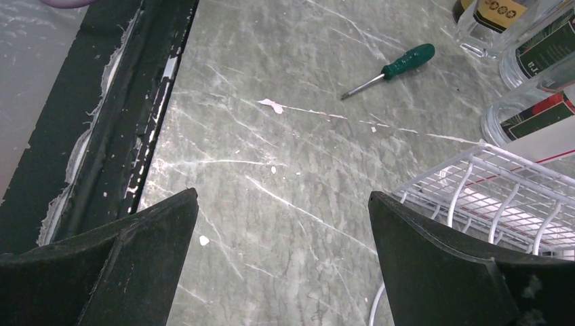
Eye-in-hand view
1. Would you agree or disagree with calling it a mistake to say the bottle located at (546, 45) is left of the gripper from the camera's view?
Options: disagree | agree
agree
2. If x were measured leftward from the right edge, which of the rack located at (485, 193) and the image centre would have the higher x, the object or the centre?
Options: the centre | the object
the centre
